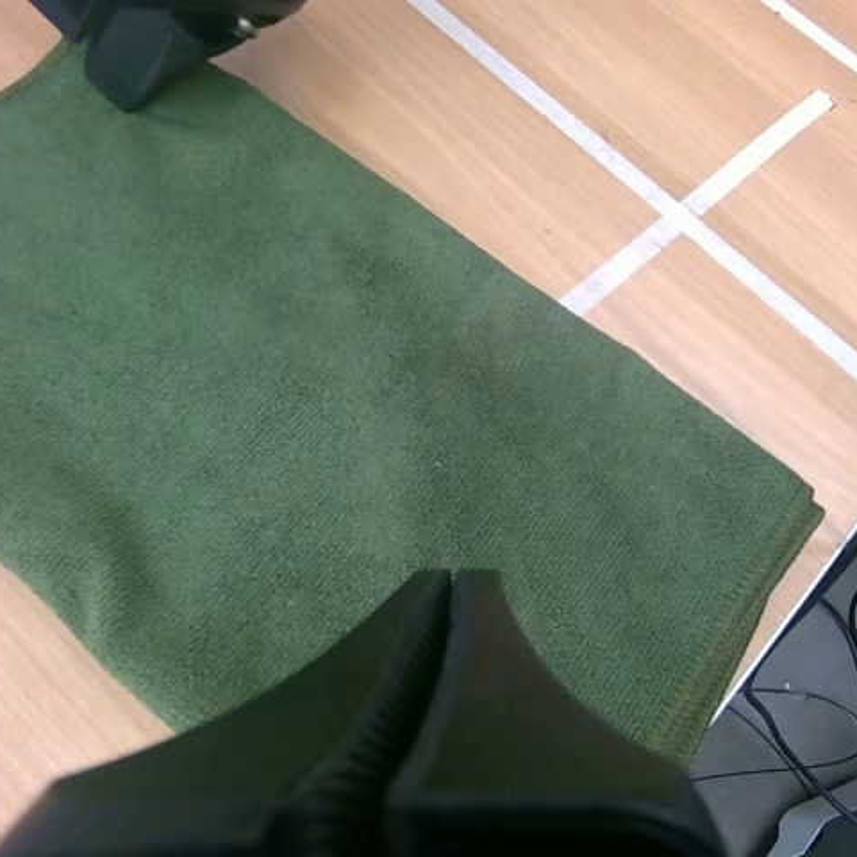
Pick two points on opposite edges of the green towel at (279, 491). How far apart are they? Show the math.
Real size ≈ 20.6 cm
Edge pixels: (138, 695), (457, 236)
Apparent size = sqrt((457 - 138)^2 + (695 - 236)^2) = 559 px
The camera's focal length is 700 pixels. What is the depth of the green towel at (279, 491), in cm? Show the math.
Depth = focal length * real size / apparent size = 700 * 20.6 / 559 = 25.8 cm
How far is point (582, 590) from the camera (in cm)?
24.9
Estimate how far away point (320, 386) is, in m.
0.263
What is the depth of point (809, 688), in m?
0.988
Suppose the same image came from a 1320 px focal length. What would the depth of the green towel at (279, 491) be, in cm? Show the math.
Depth = focal length * real size / apparent size = 1320 * 20.6 / 559 = 48.6 cm
